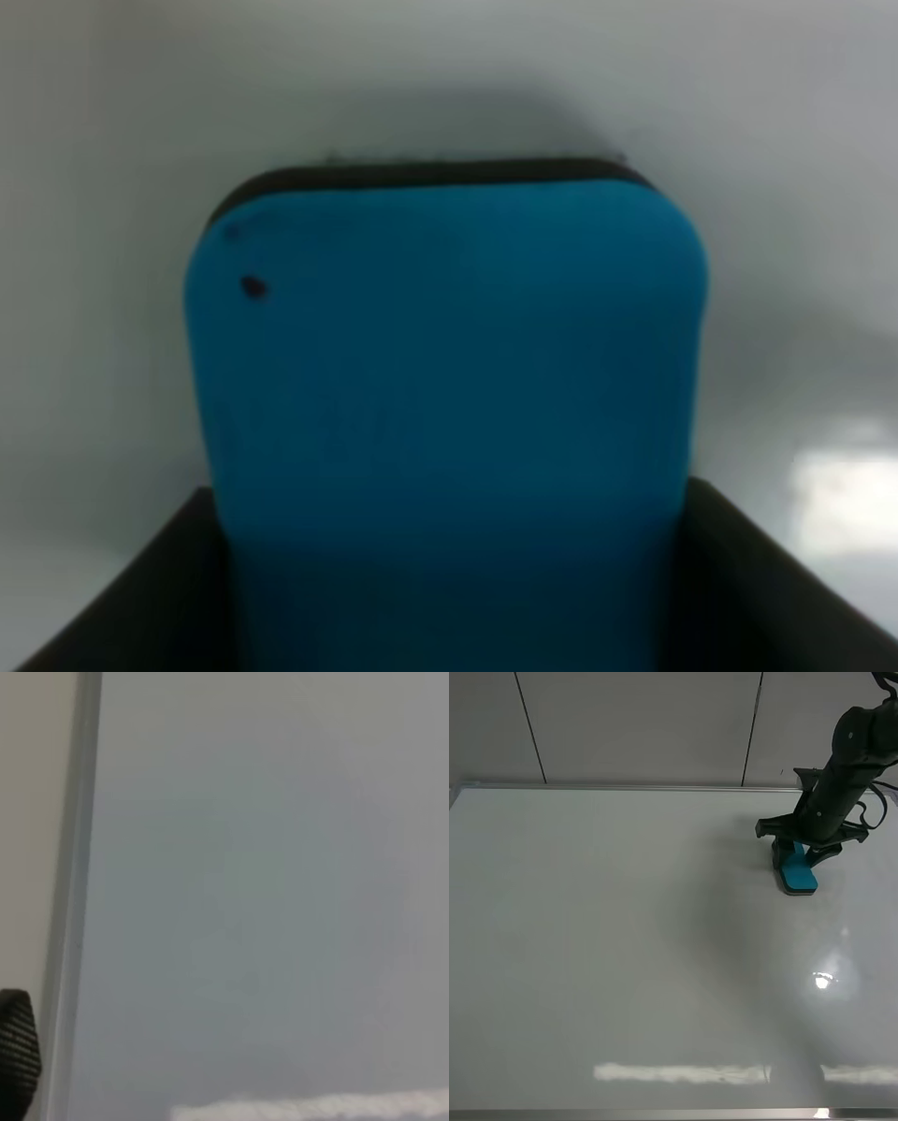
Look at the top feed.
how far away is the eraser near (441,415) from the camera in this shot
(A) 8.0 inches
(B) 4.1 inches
B
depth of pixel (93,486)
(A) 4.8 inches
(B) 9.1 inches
A
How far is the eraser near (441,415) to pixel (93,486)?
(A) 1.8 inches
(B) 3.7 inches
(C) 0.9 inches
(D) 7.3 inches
A
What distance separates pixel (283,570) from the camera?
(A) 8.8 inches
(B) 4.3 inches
B
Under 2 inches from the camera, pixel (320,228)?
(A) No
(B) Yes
A
